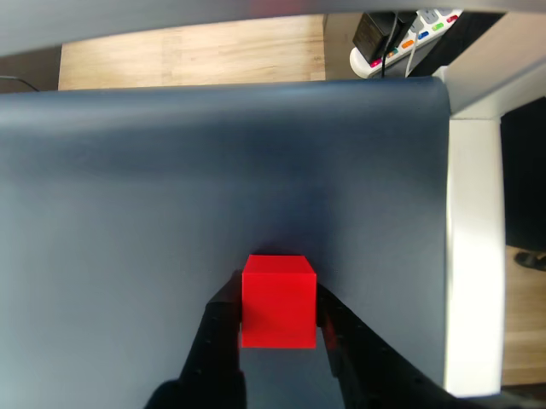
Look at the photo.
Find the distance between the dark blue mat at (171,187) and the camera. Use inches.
5.3 in
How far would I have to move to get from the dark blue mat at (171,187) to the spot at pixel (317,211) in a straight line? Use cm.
9.6 cm
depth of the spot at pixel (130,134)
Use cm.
13.1 cm
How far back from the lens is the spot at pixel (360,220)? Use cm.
13.6 cm
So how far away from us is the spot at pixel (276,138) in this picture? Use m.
0.132 m
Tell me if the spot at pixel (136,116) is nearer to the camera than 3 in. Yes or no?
No
